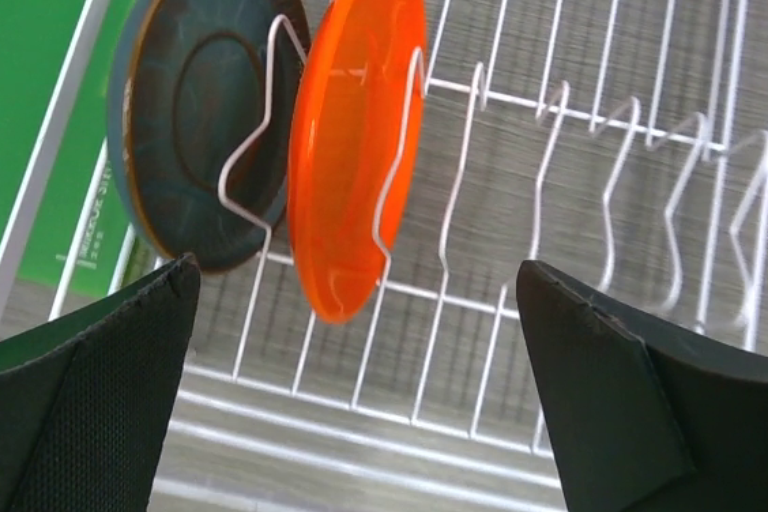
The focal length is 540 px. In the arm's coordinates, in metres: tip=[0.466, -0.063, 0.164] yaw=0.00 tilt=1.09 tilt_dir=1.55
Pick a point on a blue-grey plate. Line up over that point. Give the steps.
Blue-grey plate: at (188, 71)
Going straight down, the gripper lands at: (358, 287)
Error right in the picture ≈ -0.065 m
Error up in the picture ≈ 0.080 m
Picture right, in the arm's axes = (cos(yaw), sin(yaw)) = (cos(0.00), sin(0.00)) = (1.000, 0.000)
Picture up, in the arm's axes = (-sin(yaw), cos(yaw)) = (0.000, 1.000)
Move = error right × picture right + error up × picture up = -0.065 × (1.000, 0.000) + 0.080 × (0.000, 1.000) = (-0.065, 0.080) m
New position = tip + move = (0.466, -0.063) + (-0.065, 0.080) = (0.401, 0.017) m
Distance to move = √((-0.065)² + 0.080²) = 0.103 m
Lined up already (within 0.02 m)? 0.103 ≥ 0.02, so no
